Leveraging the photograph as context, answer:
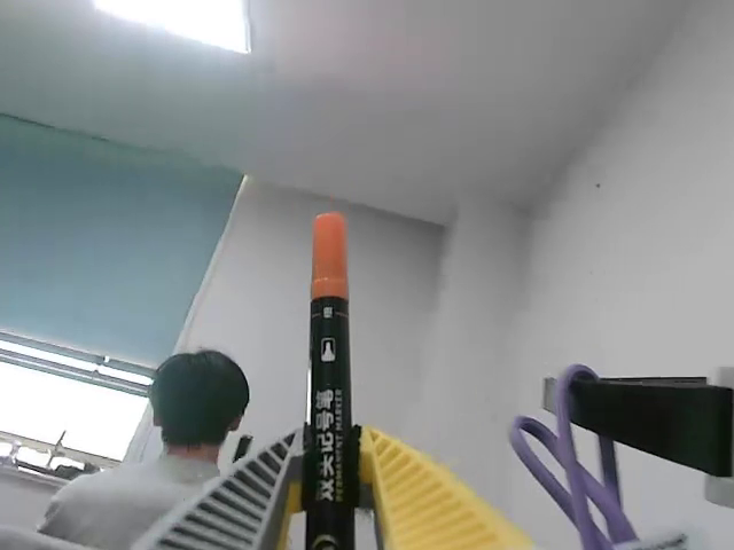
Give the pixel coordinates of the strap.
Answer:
(574, 463)

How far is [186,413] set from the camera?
114.4 cm

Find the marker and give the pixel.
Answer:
(330, 378)
